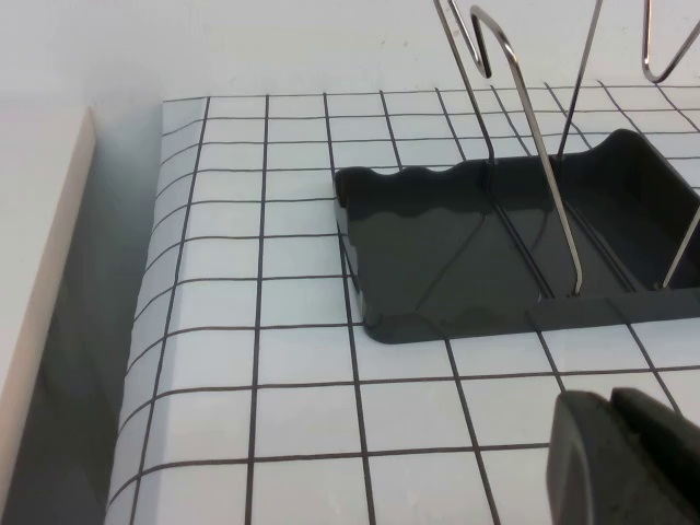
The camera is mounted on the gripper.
[request] Please tell me whether the spot at pixel (564, 34) or the spot at pixel (306, 183) is farther from the camera.
[reply] The spot at pixel (564, 34).
[request] Taking depth into account, what's the distance between the spot at pixel (479, 421) and the spot at pixel (237, 340)? Round it.
[reply] 0.13m.
[request] Looking at this photo, would you say the spot at pixel (361, 500) is nearer to the camera than the spot at pixel (237, 340)? Reply YES or NO.
[reply] YES.
[request] Distance of the spot at pixel (564, 34) relative to the spot at pixel (361, 500)? Round it.
[reply] 0.48m.
[request] Along the viewing direction, how far away is the spot at pixel (479, 421)? Round it.
[reply] 0.32m.
[request] Camera distance of the spot at pixel (473, 351)? Round it.
[reply] 0.35m.
[request] how far is the spot at pixel (306, 183) from the spot at pixel (48, 68) in real life
Round it.
[reply] 0.27m.
[request] How far into the scene is the spot at pixel (48, 68), counting from the camera? Round it.
[reply] 0.57m.
